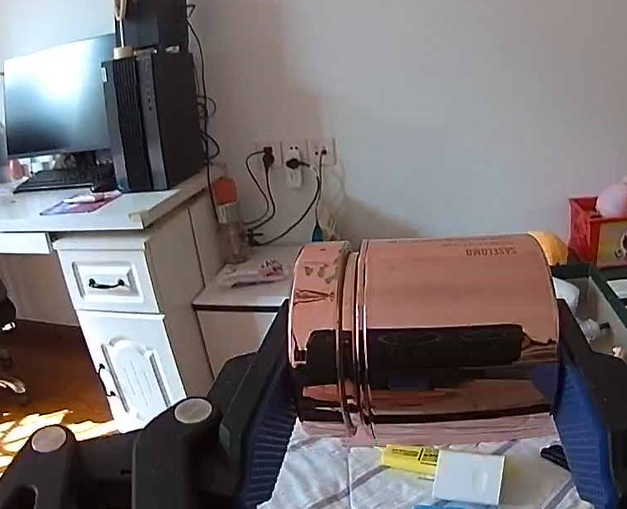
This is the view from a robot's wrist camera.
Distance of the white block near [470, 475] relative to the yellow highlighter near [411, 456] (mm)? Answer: About 58 mm
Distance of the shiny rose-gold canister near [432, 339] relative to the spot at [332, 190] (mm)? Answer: About 1511 mm
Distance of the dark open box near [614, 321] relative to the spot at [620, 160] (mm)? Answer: About 1167 mm
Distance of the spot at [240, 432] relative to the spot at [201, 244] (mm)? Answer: About 1414 mm
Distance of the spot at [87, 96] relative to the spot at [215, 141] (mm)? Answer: About 457 mm
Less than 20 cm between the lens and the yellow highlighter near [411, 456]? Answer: No
